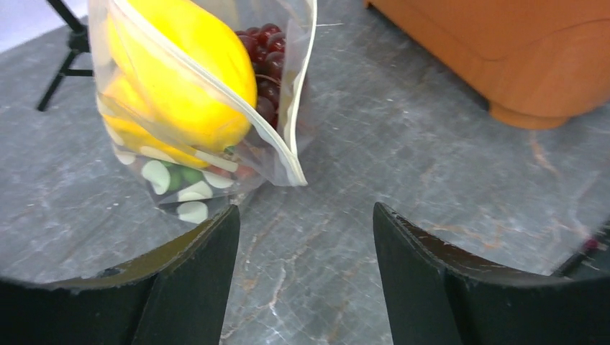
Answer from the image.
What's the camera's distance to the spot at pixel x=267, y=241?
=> 11 in
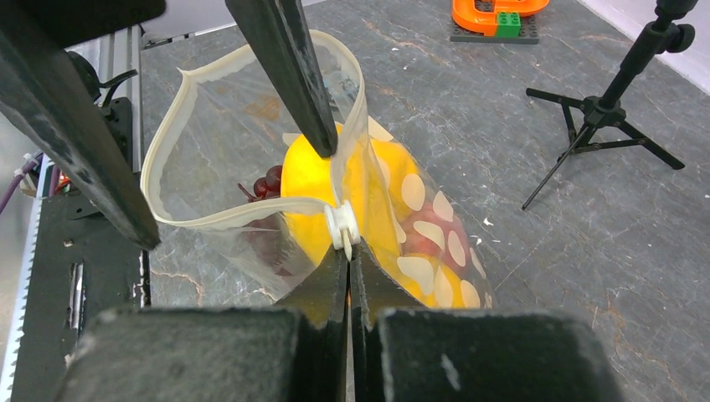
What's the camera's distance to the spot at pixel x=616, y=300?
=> 13 in
